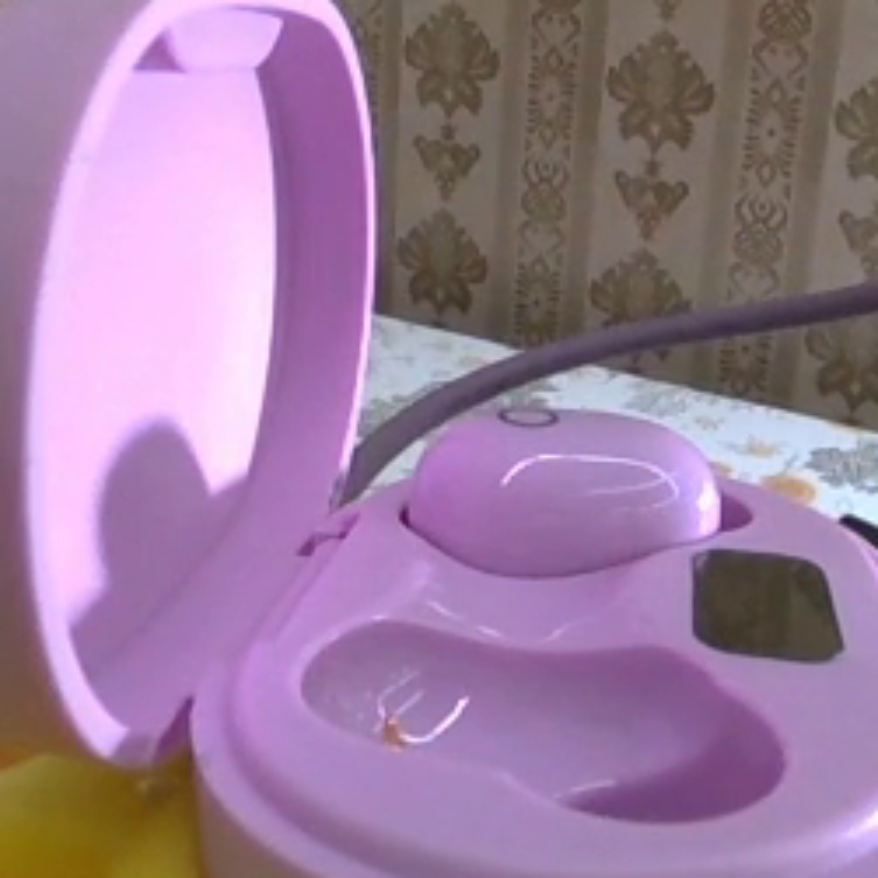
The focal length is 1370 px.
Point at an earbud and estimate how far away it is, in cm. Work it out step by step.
Position in the image: (526, 494)
Edge pixels: (411, 493), (718, 493)
Size in pixels = 718 - 411 = 307 px
Real size ≈ 2.0 cm
Depth = focal length * real size / size in pixels = 1370 * 2.0 / 307 = 8.9 cm
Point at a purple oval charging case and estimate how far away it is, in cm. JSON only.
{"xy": [589, 767], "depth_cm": 6.9}
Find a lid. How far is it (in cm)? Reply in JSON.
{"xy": [120, 278], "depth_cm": 7.9}
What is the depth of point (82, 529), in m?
0.07
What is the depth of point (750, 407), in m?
0.77
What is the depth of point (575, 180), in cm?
85.5
